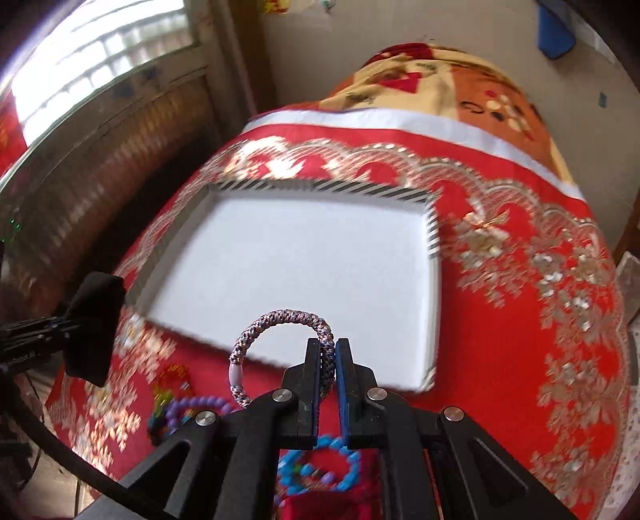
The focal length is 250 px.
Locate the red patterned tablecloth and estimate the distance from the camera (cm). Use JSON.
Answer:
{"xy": [500, 312], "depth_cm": 20.6}

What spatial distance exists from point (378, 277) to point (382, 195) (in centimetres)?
11.1

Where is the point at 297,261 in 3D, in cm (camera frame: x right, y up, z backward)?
(-2.7, 2.5, -26.7)

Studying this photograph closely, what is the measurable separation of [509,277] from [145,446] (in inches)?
17.43

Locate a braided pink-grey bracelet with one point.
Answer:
[280, 320]

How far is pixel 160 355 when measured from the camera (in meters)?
0.225

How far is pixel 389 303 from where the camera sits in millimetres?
226

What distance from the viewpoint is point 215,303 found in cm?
25.1

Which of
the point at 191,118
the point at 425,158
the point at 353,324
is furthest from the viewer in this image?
the point at 191,118

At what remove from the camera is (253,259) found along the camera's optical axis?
277 millimetres

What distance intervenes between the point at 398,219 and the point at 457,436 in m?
0.269

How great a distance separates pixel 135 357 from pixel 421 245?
0.364m

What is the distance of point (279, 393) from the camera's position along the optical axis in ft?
0.252

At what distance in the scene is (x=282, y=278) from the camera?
25.8 centimetres

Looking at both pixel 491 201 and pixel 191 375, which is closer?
pixel 191 375

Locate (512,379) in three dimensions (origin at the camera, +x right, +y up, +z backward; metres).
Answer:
(0.178, -0.090, -0.167)

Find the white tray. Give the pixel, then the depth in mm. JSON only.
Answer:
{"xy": [280, 256], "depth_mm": 274}

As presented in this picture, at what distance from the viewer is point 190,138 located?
0.493 metres

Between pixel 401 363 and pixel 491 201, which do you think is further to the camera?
pixel 491 201

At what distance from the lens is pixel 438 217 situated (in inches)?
11.23
